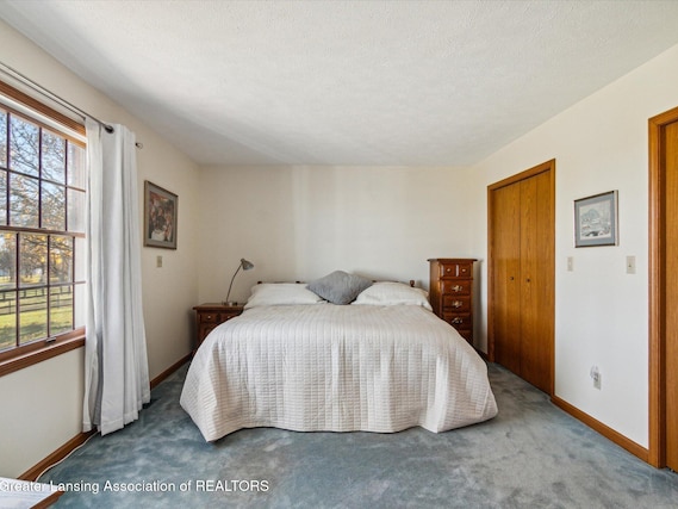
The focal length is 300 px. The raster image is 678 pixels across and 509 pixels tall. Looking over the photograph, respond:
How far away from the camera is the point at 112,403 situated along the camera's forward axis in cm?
201

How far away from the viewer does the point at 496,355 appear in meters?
3.42

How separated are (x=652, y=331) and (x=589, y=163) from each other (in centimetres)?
121

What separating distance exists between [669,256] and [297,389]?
2416 millimetres

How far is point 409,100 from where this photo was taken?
222 centimetres

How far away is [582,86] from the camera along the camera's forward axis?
2025 millimetres

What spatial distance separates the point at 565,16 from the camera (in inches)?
55.7

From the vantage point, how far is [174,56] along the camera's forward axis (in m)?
1.74

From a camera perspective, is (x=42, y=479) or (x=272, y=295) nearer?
(x=42, y=479)

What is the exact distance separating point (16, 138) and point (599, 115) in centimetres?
368

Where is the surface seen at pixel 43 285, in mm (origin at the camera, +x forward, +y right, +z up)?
(1797, -1769, -186)

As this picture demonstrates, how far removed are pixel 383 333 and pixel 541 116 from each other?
224cm

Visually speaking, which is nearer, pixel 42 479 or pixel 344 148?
pixel 42 479

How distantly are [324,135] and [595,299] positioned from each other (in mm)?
2602

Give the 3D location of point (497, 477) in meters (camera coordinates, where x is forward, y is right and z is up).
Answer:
(1.65, 0.89, -1.24)

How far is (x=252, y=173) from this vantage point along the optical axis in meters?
3.91

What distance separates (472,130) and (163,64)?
2.51 m

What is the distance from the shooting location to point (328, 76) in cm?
192

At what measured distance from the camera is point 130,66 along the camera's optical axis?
185 centimetres

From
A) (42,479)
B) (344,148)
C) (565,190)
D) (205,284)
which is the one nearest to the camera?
(42,479)

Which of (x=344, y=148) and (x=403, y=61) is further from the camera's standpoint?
(x=344, y=148)

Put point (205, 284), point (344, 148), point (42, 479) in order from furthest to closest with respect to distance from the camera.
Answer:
1. point (205, 284)
2. point (344, 148)
3. point (42, 479)

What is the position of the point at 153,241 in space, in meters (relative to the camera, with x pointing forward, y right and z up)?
(2.82, -1.75, 0.12)
